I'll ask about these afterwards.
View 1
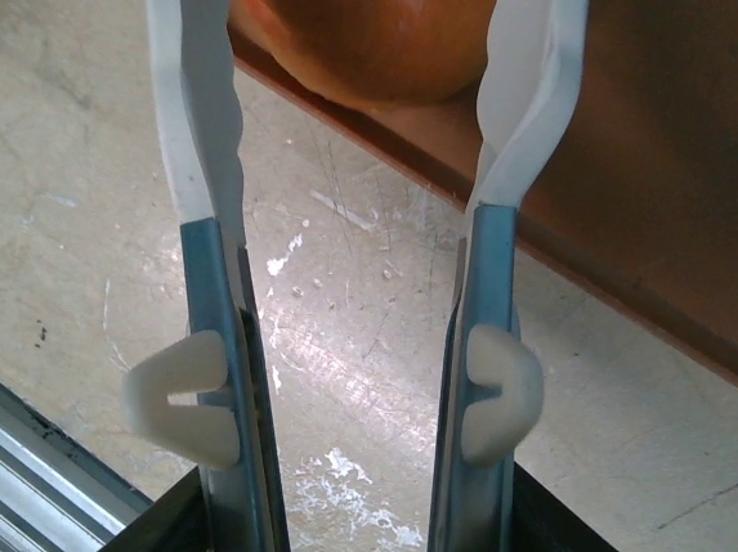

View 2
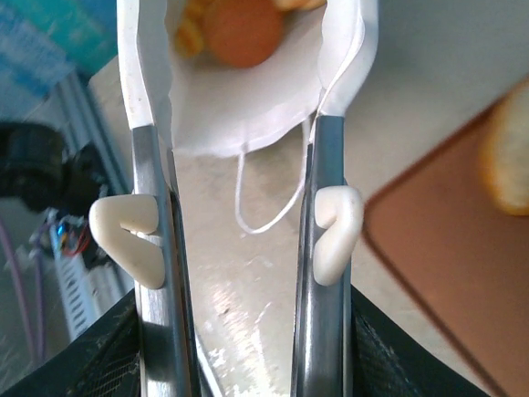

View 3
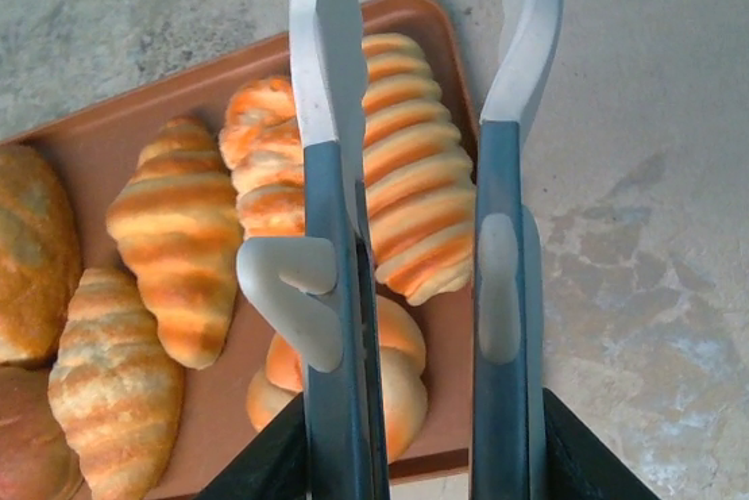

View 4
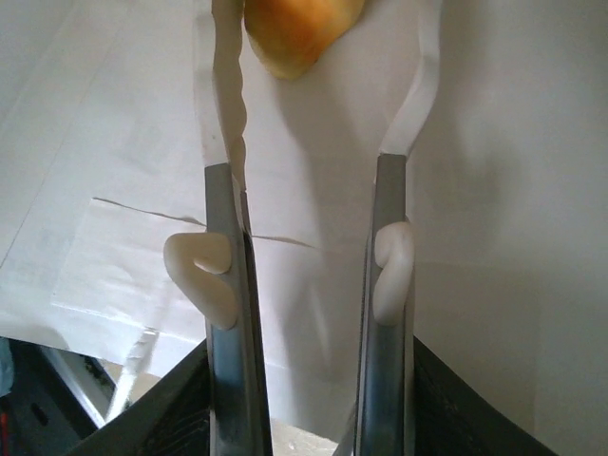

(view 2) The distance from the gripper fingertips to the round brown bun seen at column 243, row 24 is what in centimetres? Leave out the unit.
39.9

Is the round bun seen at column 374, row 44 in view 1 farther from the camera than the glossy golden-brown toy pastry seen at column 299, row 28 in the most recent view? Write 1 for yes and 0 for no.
0

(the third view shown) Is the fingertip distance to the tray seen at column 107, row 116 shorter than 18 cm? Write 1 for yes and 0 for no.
0

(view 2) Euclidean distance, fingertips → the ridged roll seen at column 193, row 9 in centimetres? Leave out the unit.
41.9

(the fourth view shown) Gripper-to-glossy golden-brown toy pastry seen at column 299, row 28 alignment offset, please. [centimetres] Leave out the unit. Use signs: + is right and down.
[-0.5, -7.4]

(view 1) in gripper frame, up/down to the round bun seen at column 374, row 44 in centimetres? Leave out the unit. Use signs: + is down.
-7.3

